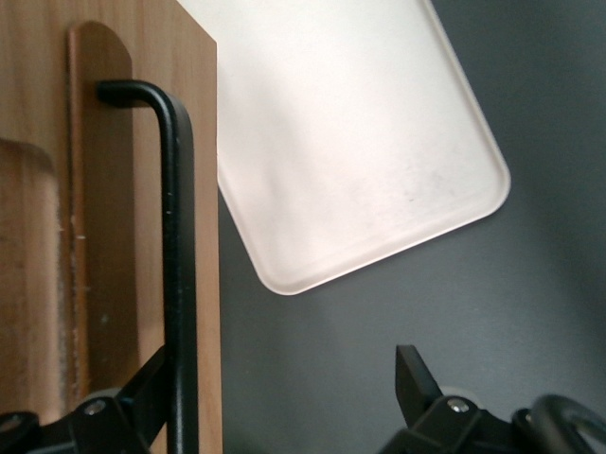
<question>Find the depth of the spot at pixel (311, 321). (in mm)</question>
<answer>about 407 mm</answer>
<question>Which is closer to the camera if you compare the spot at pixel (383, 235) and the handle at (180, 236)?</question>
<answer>the handle at (180, 236)</answer>
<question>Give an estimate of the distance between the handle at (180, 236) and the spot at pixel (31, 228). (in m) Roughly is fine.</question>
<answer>about 0.05 m</answer>
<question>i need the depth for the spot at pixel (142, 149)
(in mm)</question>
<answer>about 163 mm</answer>
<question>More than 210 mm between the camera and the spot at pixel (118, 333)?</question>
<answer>no</answer>
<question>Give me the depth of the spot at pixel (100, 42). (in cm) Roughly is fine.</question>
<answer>about 14 cm</answer>
